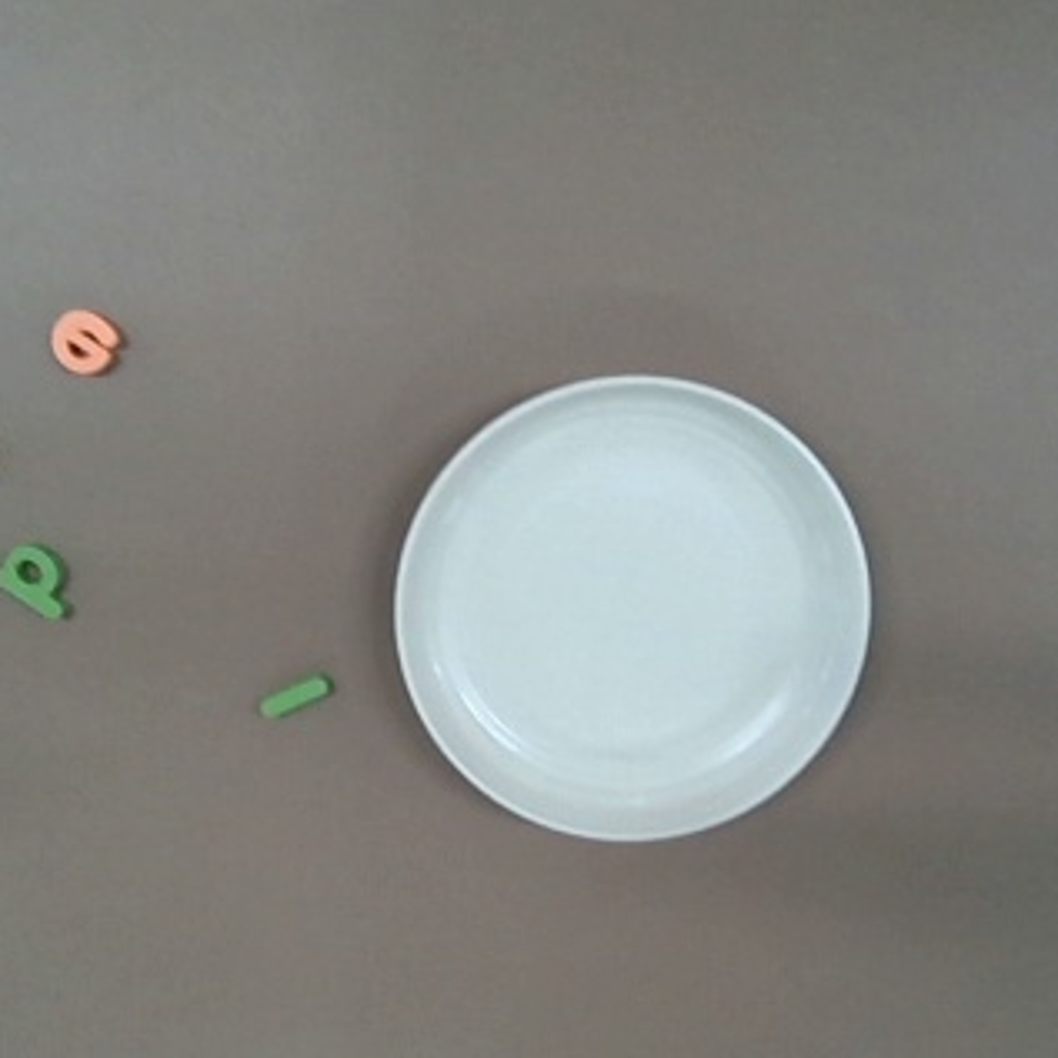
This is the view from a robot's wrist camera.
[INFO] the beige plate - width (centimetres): 19.9
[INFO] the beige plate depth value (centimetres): 55.9
